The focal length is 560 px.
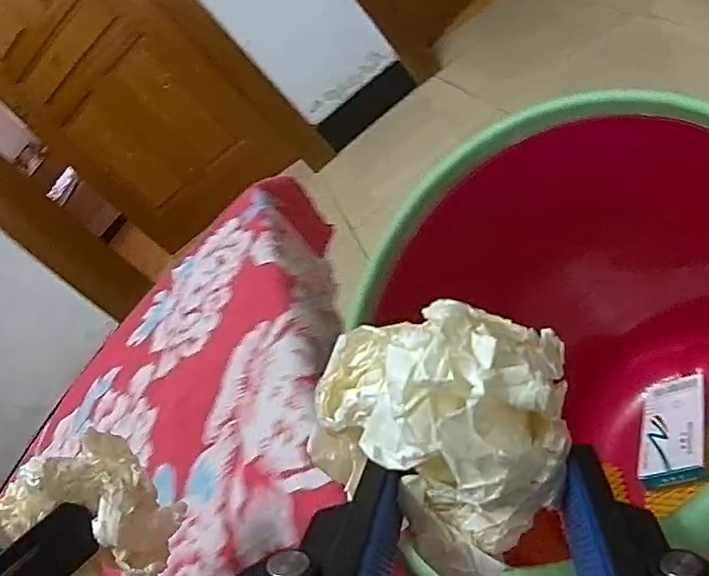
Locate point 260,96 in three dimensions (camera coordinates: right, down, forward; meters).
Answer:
(-0.317, -0.604, 1.697)

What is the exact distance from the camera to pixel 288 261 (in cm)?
35.4

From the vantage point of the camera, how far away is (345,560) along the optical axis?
8.1 centimetres

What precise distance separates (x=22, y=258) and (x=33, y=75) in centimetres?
69.2

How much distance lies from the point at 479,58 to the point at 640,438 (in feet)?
5.069

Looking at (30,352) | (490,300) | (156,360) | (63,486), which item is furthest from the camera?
(30,352)

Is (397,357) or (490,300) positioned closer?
(397,357)

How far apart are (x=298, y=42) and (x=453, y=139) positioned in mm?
616

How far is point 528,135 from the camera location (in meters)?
0.286

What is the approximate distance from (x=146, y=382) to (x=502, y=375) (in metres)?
0.333

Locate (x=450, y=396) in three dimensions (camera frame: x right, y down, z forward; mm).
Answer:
(17, 19, 95)

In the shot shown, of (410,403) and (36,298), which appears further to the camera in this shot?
(36,298)

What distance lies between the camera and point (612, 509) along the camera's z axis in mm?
83

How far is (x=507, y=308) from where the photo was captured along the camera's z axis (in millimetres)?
347

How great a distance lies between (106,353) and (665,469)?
18.59 inches

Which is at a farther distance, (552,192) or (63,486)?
(552,192)

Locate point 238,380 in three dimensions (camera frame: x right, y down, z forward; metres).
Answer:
(-0.062, 0.047, 0.288)

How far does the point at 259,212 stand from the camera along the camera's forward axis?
0.413 m

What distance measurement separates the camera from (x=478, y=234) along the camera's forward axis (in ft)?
1.048

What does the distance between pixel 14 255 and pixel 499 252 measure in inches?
74.59

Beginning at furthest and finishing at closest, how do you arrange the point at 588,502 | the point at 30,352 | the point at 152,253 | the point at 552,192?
the point at 152,253 > the point at 30,352 > the point at 552,192 > the point at 588,502

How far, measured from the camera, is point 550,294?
1.156ft

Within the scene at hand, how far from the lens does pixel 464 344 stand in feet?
0.323
